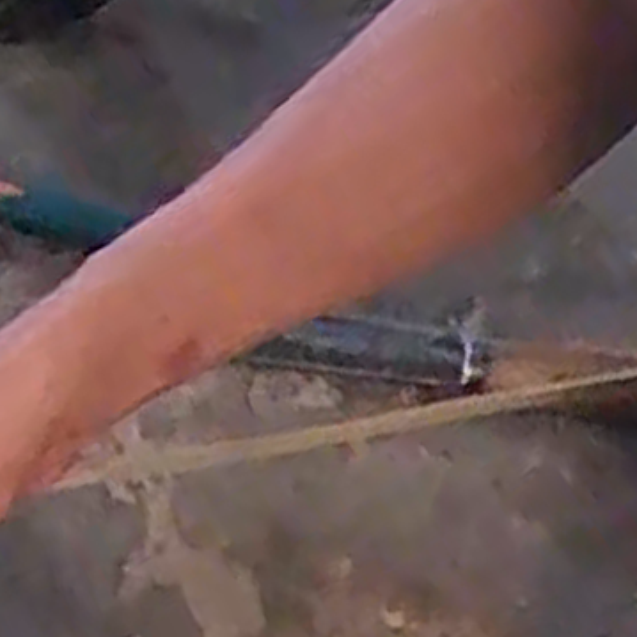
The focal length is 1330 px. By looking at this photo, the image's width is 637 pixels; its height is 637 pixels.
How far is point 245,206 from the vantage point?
39.3 centimetres

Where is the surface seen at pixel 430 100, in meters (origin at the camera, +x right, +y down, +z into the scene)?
(0.034, -0.066, 0.404)

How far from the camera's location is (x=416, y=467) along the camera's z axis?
563 mm

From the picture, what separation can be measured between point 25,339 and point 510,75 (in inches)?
6.55

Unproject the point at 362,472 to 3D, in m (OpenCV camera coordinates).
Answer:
(0.018, 0.064, 0.554)

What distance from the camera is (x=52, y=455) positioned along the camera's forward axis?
38.7cm

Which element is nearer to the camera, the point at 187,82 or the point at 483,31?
the point at 483,31

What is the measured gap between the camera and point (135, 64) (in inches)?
30.08

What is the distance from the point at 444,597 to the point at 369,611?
0.102 feet

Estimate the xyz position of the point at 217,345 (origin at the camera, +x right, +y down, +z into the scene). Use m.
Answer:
(-0.031, 0.008, 0.400)

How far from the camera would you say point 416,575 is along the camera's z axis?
1.739 ft

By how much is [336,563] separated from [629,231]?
0.266 meters

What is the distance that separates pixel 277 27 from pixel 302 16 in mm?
23

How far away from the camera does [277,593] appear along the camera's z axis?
0.512 m

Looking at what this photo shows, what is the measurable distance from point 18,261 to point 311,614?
0.232 metres

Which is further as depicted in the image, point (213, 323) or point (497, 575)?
point (497, 575)

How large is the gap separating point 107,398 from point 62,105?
0.385 meters

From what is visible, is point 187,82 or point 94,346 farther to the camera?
point 187,82

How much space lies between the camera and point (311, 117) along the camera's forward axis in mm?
399

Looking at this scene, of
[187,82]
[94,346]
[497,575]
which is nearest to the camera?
[94,346]

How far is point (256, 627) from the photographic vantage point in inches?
19.70

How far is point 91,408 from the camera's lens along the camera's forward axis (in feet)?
1.262

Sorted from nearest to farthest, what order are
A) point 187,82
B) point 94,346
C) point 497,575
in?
point 94,346 → point 497,575 → point 187,82
